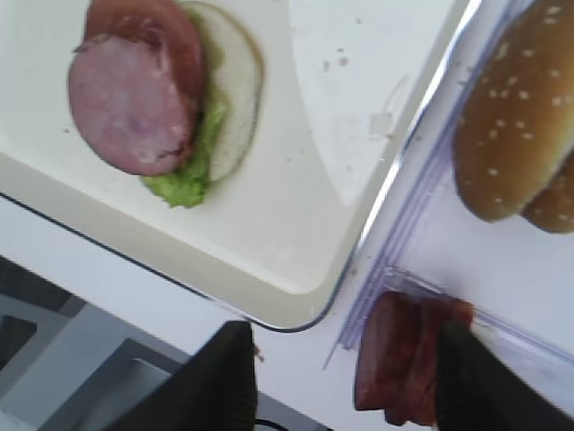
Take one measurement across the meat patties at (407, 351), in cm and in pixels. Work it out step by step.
True span: about 6.0 cm
Edges: (385, 416), (428, 296)
Apparent span = sqrt((428 - 385)^2 + (416 - 296)^2) = 127 px
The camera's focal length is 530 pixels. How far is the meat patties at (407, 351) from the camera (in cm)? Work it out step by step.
Depth = focal length * true span / apparent span = 530 * 6.0 / 127 = 25.0 cm
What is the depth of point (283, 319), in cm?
28.4
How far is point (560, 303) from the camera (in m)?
0.268
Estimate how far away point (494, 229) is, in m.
0.264
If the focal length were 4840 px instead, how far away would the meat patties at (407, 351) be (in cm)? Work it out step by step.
Depth = focal length * true span / apparent span = 4840 * 6.0 / 127 = 228.7 cm
